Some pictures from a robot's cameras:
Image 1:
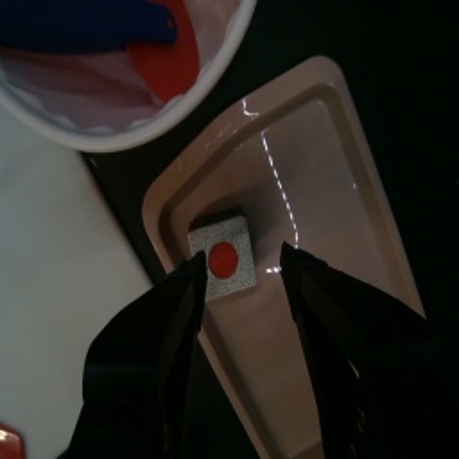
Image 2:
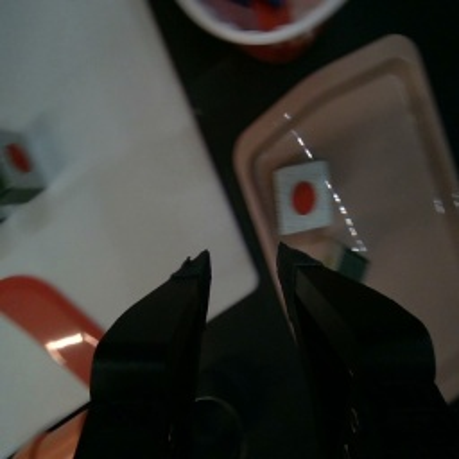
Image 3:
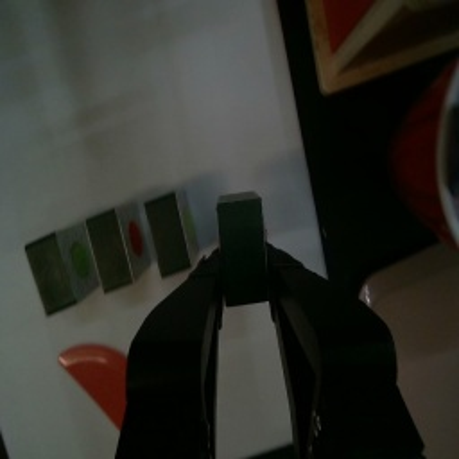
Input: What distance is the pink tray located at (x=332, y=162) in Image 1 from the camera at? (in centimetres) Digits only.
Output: 19.3
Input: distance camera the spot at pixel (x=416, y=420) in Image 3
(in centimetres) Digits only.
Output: 22.2
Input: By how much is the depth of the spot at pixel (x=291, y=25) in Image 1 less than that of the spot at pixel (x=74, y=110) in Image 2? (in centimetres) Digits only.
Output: 4.3
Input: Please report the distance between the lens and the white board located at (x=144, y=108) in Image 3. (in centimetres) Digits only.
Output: 19.4
